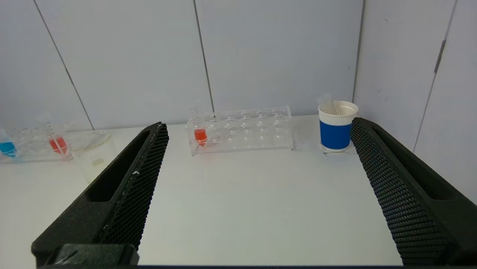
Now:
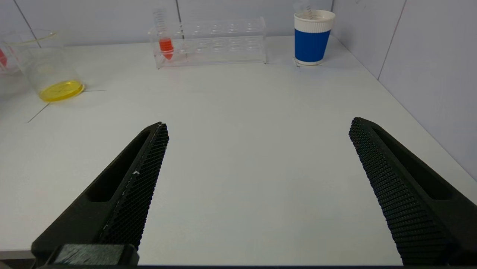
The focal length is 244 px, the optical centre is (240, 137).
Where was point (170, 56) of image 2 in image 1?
[203, 144]
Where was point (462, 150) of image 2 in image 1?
out of view
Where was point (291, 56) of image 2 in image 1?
[317, 142]
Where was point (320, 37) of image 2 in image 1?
[343, 129]
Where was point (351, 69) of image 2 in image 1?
hidden
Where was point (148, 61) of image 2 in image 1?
[184, 147]
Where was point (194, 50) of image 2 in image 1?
[225, 137]
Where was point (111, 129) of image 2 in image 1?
[151, 229]
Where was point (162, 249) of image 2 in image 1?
out of view
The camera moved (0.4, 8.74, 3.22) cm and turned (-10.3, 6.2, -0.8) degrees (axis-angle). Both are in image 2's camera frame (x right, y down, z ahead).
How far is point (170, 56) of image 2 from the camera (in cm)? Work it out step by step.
Match in image 1: (203, 144)
Lens distortion: small
Without the rotation = (203, 144) rotated by (10.3, -6.2, 0.8) degrees = (175, 99)
Shift in y = 99 - 56 = 43 px
Pixels from centre = 99 - 137 = -38 px
Depth = (focal length · move down - pixels from centre · move ahead) / shift = (244 · 8.74 - (-38) · 3.22) / 43 = (2132.56 - (-122.36)) / 43 = 2254.92 / 43 = 52.4 cm
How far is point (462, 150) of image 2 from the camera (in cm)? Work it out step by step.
Match in image 1: out of view, so can't triangulate
Estimated depth ≈ 28.0 cm
